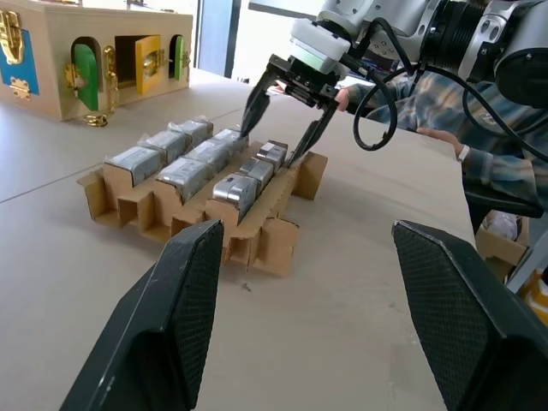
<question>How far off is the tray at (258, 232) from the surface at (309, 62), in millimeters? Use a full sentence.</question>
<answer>The estimated distance from the tray at (258, 232) to the surface at (309, 62) is 163 mm.</answer>
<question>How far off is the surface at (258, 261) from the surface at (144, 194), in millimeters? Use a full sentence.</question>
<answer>The estimated distance from the surface at (258, 261) to the surface at (144, 194) is 97 mm.</answer>
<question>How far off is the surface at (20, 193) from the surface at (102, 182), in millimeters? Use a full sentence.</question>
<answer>The estimated distance from the surface at (20, 193) to the surface at (102, 182) is 74 mm.</answer>
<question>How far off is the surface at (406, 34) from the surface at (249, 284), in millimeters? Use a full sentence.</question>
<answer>The estimated distance from the surface at (406, 34) to the surface at (249, 284) is 261 mm.</answer>
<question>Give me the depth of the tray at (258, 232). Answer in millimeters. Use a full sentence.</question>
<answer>In this image, the depth of the tray at (258, 232) is roughly 235 mm.</answer>
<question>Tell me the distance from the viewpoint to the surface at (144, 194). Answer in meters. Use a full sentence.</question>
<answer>The camera is separated from the surface at (144, 194) by 0.249 m.</answer>
